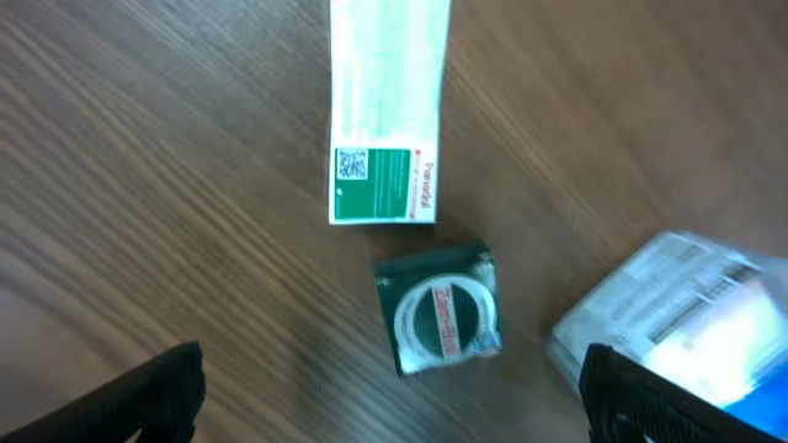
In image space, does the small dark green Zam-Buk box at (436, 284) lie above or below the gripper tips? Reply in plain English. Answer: In the image, the small dark green Zam-Buk box at (436, 284) is above the gripper tips.
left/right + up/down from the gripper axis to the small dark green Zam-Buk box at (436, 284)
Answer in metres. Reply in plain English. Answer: To line the gripper up with the small dark green Zam-Buk box at (436, 284) in its own frame, it should move 0.021m right and 0.045m down.
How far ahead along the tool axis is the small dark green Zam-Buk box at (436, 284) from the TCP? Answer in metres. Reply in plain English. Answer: Only counting the approach direction, the small dark green Zam-Buk box at (436, 284) is forward of the fingertip plane by 0.097m.
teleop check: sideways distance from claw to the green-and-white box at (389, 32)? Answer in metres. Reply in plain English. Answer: The arm's lateral step to align the jaws with the green-and-white box at (389, 32) is 0.002m left.
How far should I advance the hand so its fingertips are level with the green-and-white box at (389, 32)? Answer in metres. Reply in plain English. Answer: Along the gripper's pointing direction, the green-and-white box at (389, 32) lies ahead of the fingertips by 0.111m.
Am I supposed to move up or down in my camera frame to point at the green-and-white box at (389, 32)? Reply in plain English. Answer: In the wrist camera frame, the gripper points at the green-and-white box at (389, 32) by going up.
